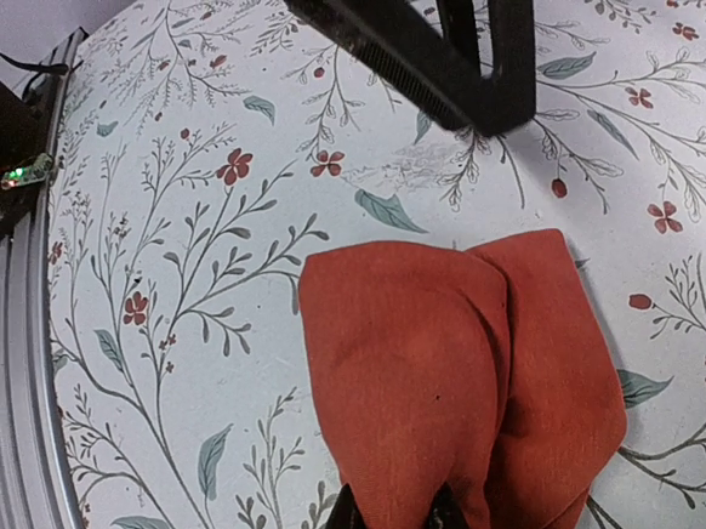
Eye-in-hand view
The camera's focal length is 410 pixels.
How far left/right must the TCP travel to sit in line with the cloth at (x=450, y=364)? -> Around 13 millimetres right.
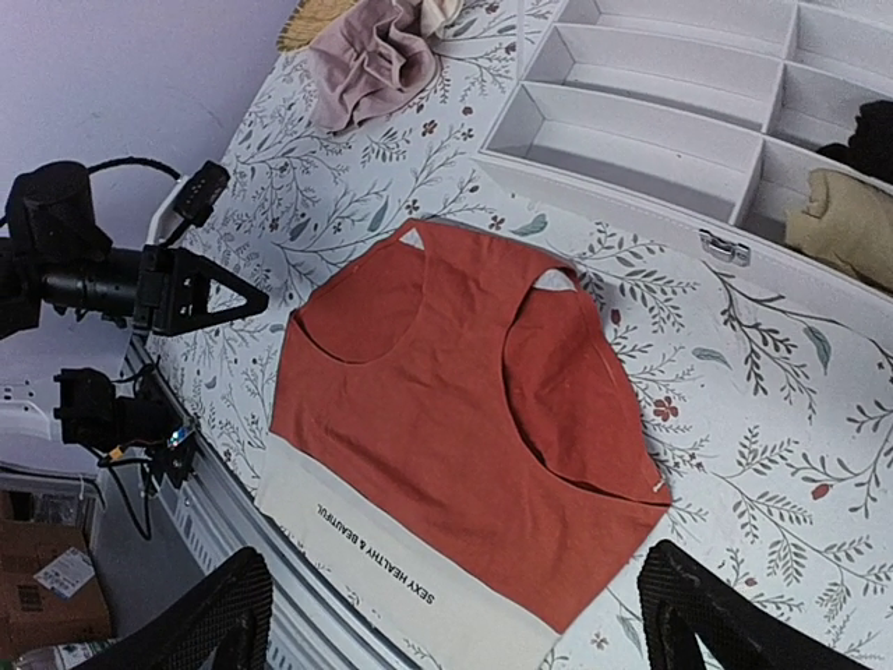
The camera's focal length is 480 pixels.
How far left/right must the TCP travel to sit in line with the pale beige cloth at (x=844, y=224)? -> Around 182 millimetres right.
